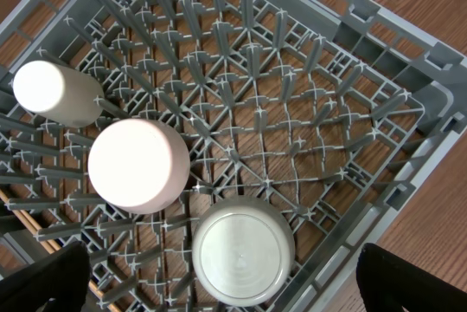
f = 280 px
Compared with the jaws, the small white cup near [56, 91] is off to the left.
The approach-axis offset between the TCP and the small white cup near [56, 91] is 23 cm.
